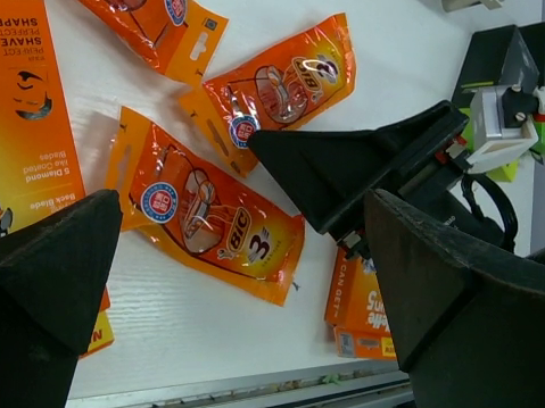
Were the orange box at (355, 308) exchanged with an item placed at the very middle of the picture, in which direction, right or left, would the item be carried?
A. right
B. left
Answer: A. right
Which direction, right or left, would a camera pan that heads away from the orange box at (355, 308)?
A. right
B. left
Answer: B. left
